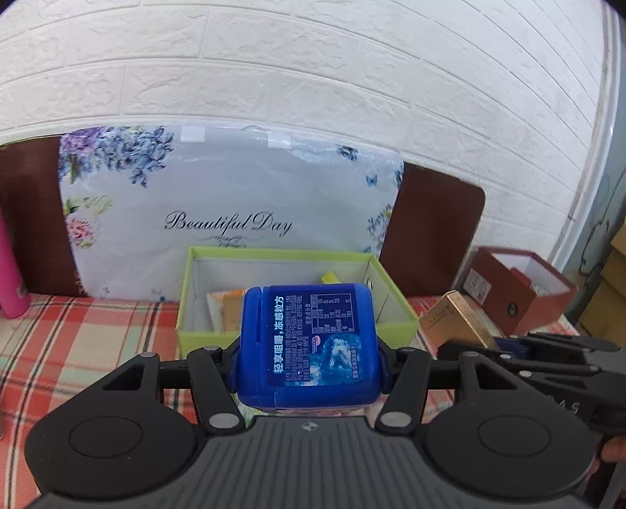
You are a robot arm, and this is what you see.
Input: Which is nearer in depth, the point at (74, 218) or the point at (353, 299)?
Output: the point at (353, 299)
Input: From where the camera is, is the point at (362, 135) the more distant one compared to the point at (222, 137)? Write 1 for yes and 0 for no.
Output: 1
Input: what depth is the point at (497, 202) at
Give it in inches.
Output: 20.0 in
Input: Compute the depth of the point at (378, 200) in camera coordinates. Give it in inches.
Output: 16.2 in
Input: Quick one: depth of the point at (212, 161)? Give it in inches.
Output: 12.7 in
